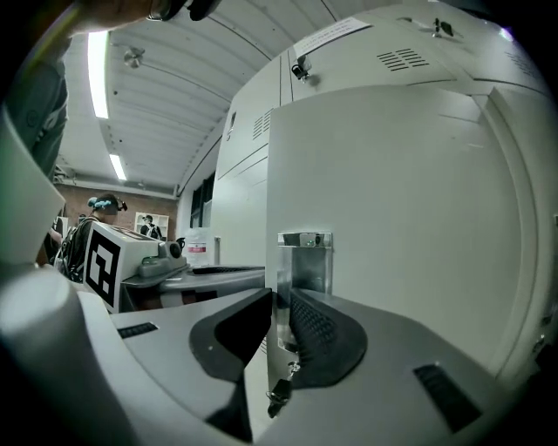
At what distance from the camera does the metal handle plate near (302, 261) appear?
A: 56 mm B: 107 mm
-> B
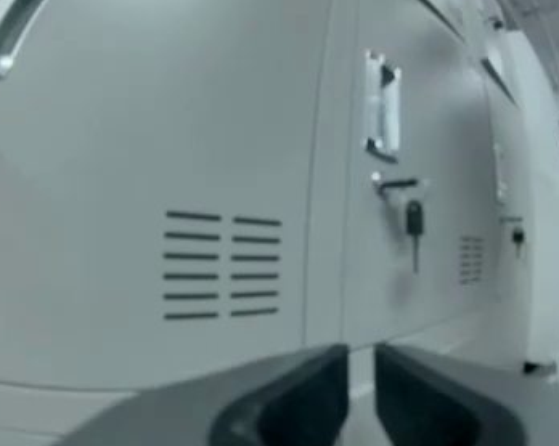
At what distance from the camera does pixel (182, 45) appear?
A: 140 mm B: 68 mm
-> A
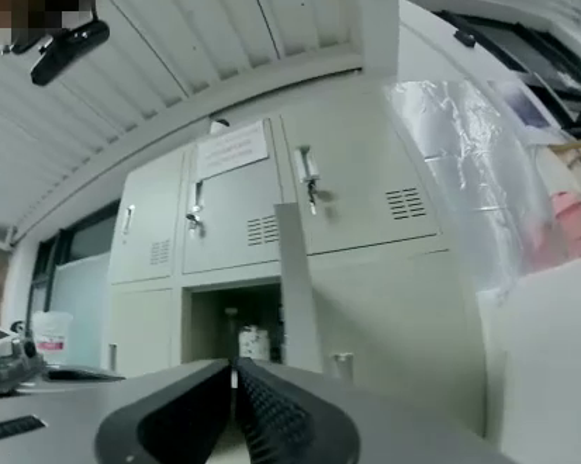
At what distance from the camera does pixel (183, 218) appear?
A: 1841 mm B: 269 mm C: 970 mm D: 511 mm
-> D
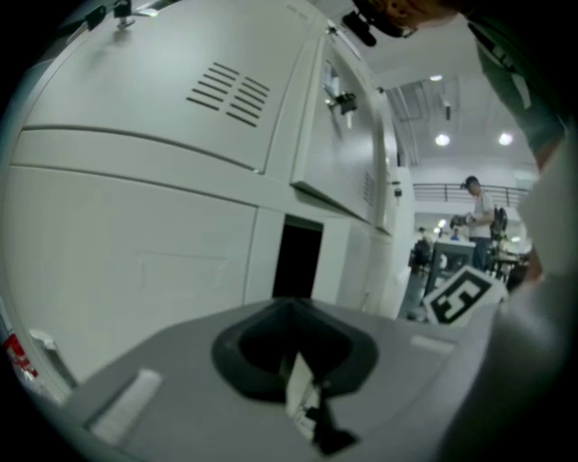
At what distance from the camera does pixel (356, 131) appear?
A: 213 mm B: 411 mm C: 110 mm D: 792 mm
-> A
